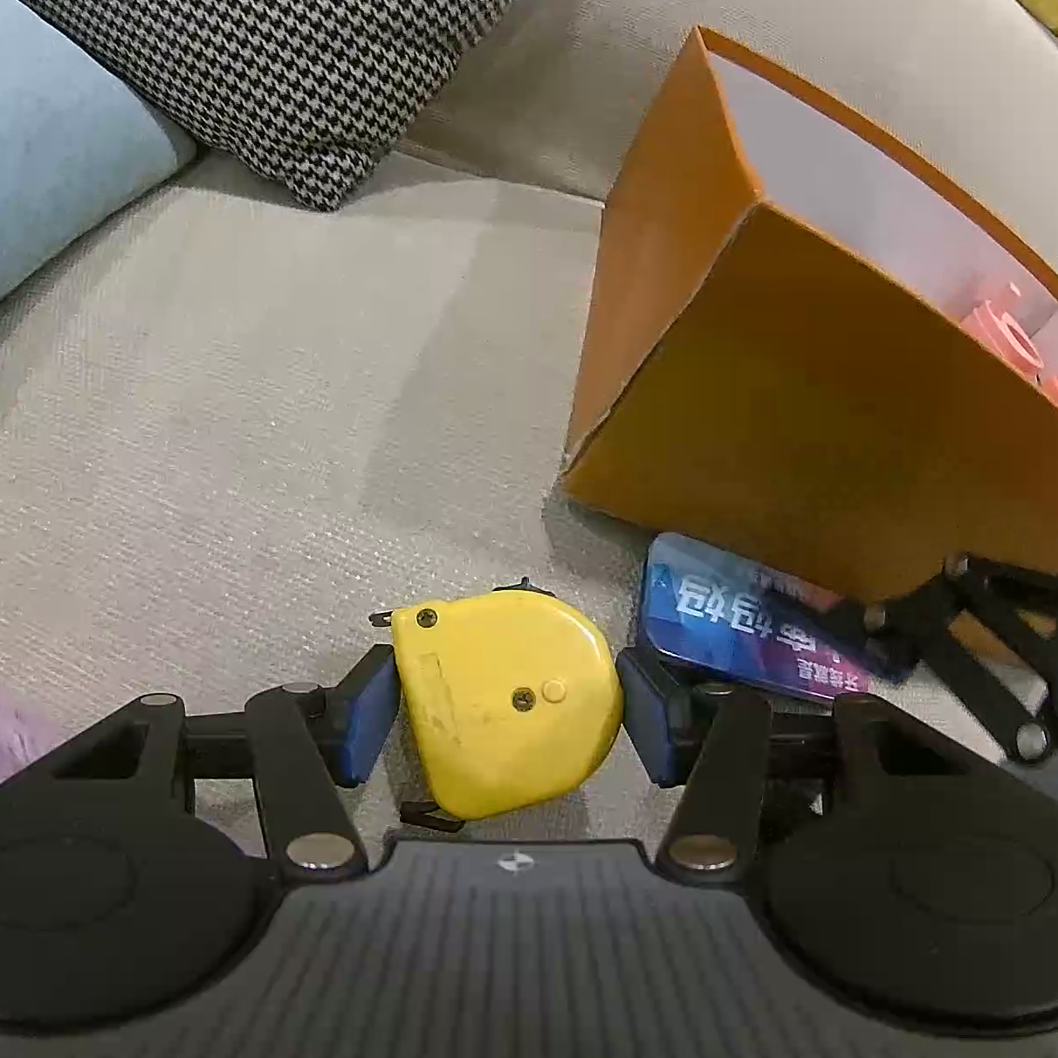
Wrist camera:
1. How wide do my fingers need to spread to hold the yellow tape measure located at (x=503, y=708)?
I'd estimate 4 cm.
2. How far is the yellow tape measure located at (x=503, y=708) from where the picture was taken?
It's 12 cm away.
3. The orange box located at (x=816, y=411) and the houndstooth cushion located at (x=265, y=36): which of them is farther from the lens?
The houndstooth cushion is further away.
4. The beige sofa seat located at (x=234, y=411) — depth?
Close to 19 cm.
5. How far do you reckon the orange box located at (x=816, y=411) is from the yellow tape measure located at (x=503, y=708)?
I'd say 10 cm.
